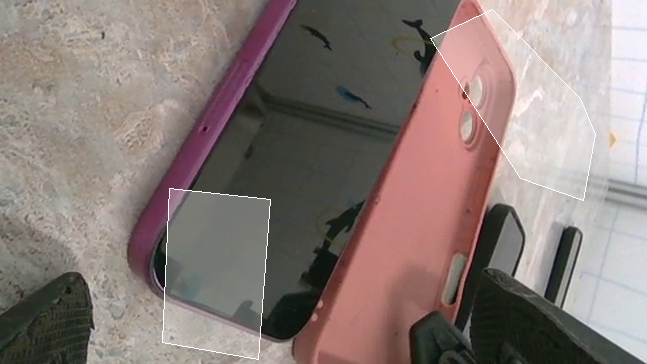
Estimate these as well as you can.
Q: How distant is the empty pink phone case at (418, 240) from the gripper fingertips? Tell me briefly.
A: The empty pink phone case at (418, 240) is located 12 cm from the end effector's fingertips.
